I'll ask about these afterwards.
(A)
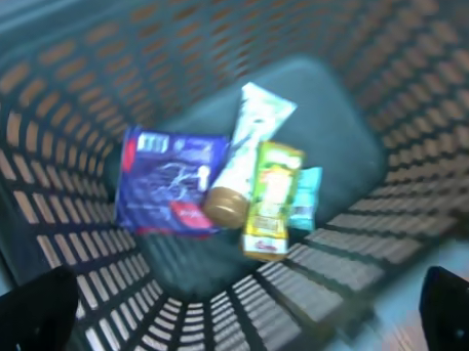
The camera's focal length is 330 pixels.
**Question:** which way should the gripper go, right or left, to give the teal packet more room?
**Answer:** left

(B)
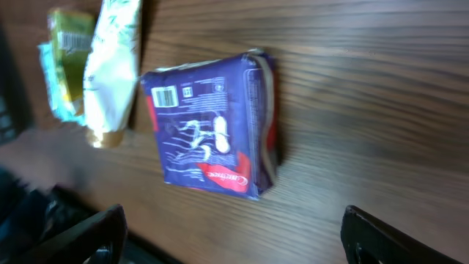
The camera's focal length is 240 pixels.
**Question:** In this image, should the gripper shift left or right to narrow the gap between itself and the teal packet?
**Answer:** left

